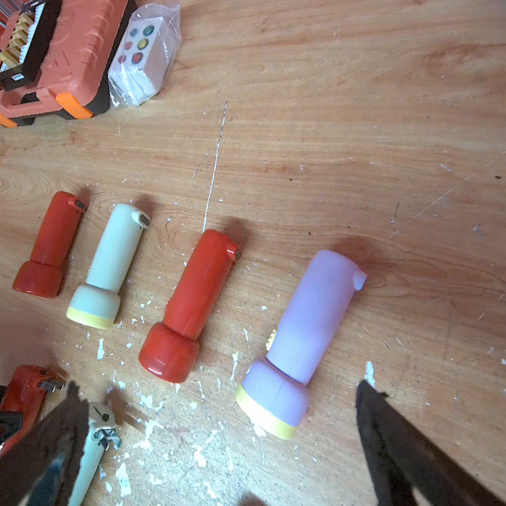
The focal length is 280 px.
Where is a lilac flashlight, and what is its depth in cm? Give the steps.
Location: (306, 333)
Opposite edges: (259, 426), (346, 257)
Span in pixels = sqrt((346 - 259)^2 + (426 - 257)^2) = 190 px
True span: about 12.2 cm
Distance from the camera = focal length * true span / span in pixels = 280 * 12.2 / 190 = 18.0 cm
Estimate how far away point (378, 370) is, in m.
0.202
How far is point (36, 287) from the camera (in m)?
0.325
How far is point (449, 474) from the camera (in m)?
0.061
